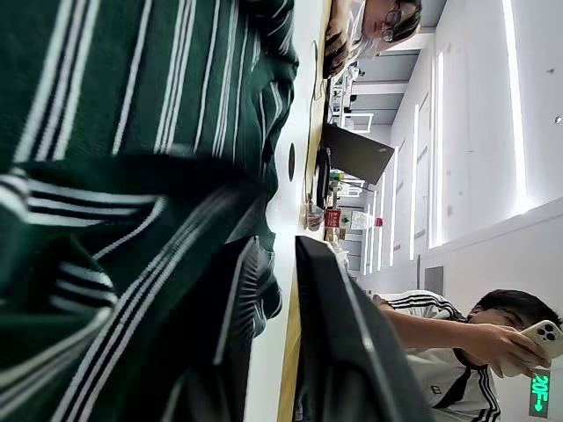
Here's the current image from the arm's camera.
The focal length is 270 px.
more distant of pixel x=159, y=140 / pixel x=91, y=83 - Pixel x=159, y=140
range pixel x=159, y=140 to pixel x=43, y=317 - 64 mm
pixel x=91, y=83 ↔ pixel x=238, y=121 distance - 91 mm
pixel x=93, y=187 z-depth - 75 mm
